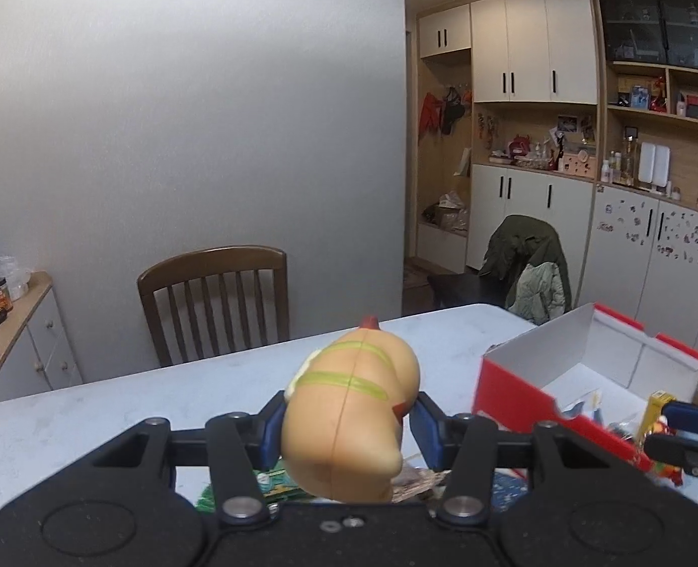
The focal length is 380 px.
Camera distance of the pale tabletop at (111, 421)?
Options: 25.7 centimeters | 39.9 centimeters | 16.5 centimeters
39.9 centimeters
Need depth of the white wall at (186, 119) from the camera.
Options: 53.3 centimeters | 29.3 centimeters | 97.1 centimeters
97.1 centimeters
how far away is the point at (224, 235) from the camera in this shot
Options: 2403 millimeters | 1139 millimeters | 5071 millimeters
1139 millimeters
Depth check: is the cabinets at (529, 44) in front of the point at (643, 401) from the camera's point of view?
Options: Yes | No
No
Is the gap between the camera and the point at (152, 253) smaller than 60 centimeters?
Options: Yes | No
No
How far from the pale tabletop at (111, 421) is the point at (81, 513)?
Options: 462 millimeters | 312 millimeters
462 millimeters
